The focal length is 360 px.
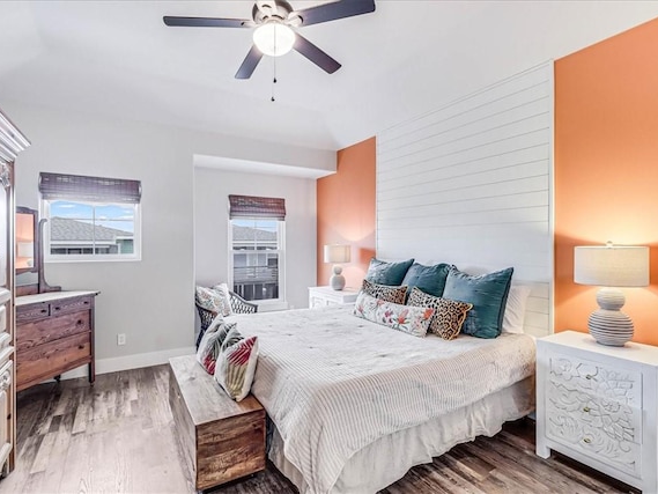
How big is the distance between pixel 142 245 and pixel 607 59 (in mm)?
4324

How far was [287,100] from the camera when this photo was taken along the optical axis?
404 cm

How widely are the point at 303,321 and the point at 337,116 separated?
2663mm

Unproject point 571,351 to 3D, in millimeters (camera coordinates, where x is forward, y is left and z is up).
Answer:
(2233, -1477, -634)

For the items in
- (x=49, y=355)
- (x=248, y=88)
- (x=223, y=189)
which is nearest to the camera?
(x=49, y=355)

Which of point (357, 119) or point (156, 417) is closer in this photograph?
point (156, 417)

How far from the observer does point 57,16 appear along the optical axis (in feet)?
8.38

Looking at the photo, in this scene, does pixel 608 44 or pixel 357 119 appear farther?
pixel 357 119

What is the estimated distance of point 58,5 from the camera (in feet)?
8.01

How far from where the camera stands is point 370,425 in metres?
1.80

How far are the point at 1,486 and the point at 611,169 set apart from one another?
4.14 metres

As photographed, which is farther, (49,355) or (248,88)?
(248,88)

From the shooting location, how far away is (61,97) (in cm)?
333

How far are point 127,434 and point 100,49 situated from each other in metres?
3.06

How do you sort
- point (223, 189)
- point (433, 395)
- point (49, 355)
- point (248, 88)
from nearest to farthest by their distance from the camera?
point (433, 395), point (49, 355), point (248, 88), point (223, 189)

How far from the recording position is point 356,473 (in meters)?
1.82

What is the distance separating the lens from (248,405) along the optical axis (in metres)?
2.00

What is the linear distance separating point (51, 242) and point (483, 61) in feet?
14.3

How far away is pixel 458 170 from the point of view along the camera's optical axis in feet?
11.2

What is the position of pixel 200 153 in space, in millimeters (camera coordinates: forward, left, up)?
(4123, 1496, 1089)

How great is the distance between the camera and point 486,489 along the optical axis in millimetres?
1999

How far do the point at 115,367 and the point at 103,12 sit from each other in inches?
128

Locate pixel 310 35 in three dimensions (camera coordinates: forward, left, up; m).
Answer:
(2.85, 0.15, 1.69)
